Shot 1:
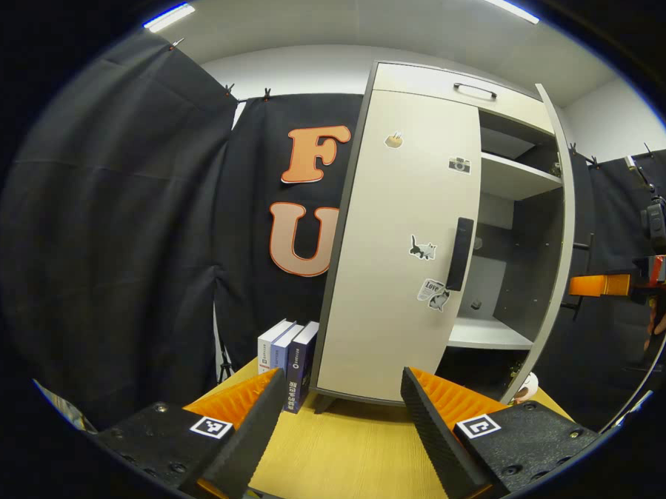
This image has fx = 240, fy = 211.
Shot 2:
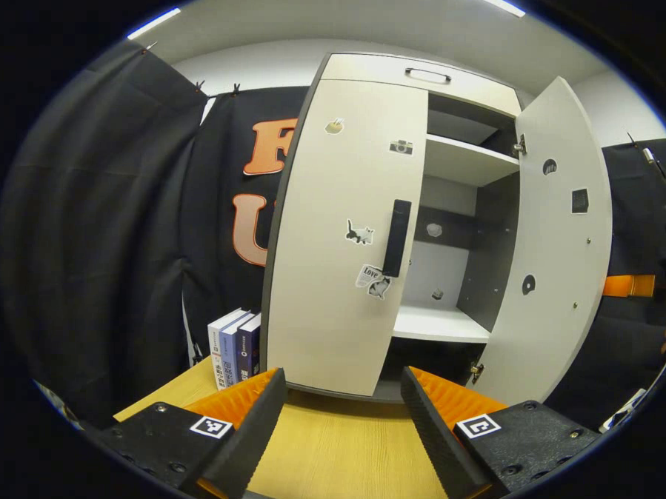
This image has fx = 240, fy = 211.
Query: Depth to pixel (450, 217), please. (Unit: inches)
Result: 26.5
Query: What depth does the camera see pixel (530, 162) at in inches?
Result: 13.0
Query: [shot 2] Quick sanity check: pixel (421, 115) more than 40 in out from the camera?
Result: Nope
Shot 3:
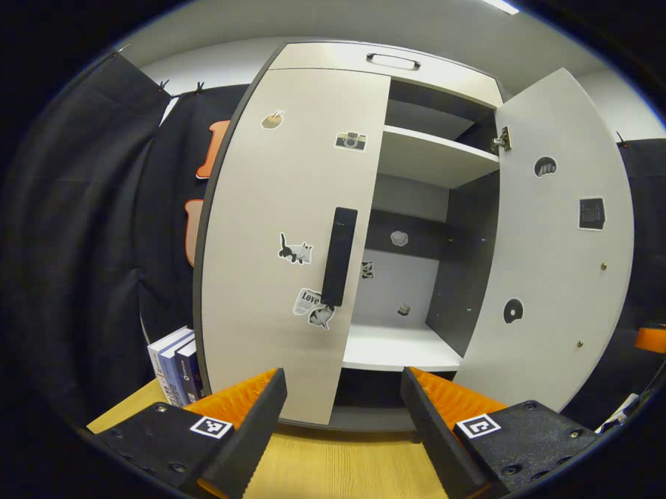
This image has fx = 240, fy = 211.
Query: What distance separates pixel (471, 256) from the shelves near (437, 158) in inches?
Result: 9.7
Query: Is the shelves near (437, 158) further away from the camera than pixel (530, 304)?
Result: Yep
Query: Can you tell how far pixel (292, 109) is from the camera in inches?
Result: 13.5
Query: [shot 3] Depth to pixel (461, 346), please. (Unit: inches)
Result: 16.4
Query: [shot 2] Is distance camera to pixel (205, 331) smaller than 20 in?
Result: Nope
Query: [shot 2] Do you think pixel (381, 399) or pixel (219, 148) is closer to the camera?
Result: pixel (381, 399)
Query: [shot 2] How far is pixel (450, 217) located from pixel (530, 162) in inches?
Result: 14.1
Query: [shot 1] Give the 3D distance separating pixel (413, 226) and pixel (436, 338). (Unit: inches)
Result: 10.6
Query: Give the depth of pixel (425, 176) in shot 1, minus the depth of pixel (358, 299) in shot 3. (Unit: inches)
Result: -9.3
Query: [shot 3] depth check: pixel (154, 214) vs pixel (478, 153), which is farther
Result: pixel (154, 214)
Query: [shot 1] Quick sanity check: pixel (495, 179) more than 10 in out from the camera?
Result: Yep
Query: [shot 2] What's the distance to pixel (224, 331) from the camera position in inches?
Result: 18.9
